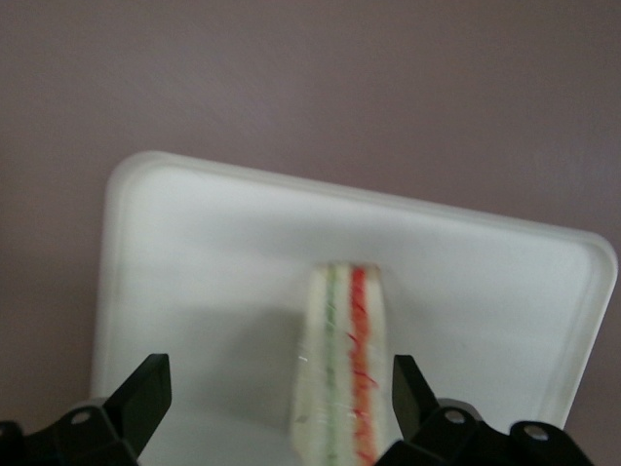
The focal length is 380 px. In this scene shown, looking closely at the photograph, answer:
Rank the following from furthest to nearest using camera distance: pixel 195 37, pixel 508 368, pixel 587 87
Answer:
pixel 508 368, pixel 587 87, pixel 195 37

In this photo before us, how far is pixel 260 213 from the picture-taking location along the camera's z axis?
0.276 metres

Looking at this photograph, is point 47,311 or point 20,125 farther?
point 47,311

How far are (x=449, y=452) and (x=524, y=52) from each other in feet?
0.928

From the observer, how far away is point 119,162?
264 millimetres

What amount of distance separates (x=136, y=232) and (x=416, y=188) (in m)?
0.207

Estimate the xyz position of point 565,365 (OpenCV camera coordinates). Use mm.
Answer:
(215, 112, 314)

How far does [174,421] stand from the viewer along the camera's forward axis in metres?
0.301

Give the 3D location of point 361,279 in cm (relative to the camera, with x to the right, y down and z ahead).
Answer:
(3.7, 3.3, 27.3)

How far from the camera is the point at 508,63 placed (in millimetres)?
270

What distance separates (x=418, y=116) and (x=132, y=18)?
205 millimetres

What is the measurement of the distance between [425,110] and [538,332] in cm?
20.3

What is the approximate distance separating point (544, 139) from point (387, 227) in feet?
0.440

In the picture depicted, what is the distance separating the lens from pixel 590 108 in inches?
10.98

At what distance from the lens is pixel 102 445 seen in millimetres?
89

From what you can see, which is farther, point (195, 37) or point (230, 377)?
point (230, 377)

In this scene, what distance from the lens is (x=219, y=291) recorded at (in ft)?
0.931

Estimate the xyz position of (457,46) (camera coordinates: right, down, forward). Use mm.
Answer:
(103, -131, 265)

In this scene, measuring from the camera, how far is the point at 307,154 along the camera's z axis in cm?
27.2

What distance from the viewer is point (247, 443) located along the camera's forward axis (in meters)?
0.308

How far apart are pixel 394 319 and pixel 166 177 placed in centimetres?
20.1

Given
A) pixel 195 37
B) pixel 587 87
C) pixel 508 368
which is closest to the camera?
pixel 195 37
